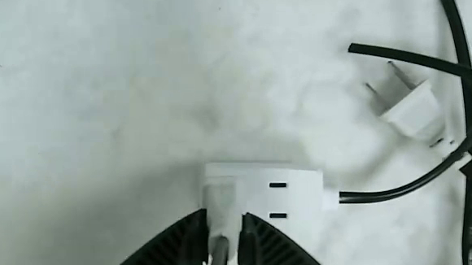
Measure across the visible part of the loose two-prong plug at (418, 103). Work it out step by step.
Physical size ≈ 2.3 cm
Edge pixels: (398, 131), (431, 87)
Apparent size = √((431 - 398)² + (131 - 87)²) = 55 px
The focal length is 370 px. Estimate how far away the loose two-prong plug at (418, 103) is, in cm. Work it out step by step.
Depth = focal length × physical size / apparent size = 370 × 2.3 / 55 = 15.5 cm
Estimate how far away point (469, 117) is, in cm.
16.0
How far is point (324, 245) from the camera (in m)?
0.16
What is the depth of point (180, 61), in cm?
16.4
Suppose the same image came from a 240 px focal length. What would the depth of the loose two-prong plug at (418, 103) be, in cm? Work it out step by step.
Depth = focal length × physical size / apparent size = 240 × 2.3 / 55 = 10.0 cm
